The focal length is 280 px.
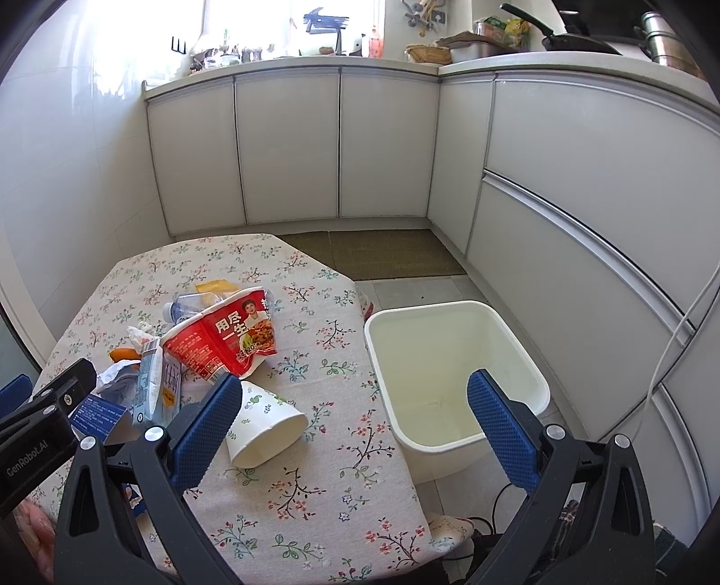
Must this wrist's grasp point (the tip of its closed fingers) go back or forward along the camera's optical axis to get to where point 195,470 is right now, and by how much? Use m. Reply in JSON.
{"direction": "back", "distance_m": 0.066}

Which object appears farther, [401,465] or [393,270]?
[393,270]

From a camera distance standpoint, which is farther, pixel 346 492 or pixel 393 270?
pixel 393 270

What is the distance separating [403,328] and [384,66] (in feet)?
3.255

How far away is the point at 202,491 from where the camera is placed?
0.194 m

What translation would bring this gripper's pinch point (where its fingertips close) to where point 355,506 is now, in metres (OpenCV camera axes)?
(0.000, 0.155, 0.072)

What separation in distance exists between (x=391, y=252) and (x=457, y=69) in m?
0.781

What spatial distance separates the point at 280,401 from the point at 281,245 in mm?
406

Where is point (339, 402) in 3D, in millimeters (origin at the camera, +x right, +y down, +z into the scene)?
(-16, 117, 295)

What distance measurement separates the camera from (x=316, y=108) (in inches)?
34.31

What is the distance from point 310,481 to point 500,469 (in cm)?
44.2

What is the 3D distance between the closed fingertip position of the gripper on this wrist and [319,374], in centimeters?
21.0

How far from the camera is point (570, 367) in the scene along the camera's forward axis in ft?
1.494

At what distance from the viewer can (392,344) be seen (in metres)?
0.441

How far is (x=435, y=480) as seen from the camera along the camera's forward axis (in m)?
0.432

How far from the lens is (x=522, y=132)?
20.23 inches

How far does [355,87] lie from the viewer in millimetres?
835

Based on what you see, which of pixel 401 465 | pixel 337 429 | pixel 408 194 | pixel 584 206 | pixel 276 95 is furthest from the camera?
pixel 408 194

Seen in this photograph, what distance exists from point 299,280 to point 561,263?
551mm

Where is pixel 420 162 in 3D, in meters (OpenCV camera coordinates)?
(0.281, -0.575, 1.060)

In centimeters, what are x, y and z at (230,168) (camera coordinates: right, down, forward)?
(-50.0, -52.3, 95.6)

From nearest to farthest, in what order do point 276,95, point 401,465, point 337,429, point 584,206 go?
point 401,465, point 337,429, point 584,206, point 276,95

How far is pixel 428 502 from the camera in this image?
1.300 ft

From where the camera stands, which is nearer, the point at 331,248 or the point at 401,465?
the point at 401,465

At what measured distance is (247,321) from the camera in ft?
1.040

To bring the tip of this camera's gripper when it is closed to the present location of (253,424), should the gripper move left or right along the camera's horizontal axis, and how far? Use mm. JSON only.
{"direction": "left", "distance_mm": 95}

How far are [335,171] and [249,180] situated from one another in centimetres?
35.5
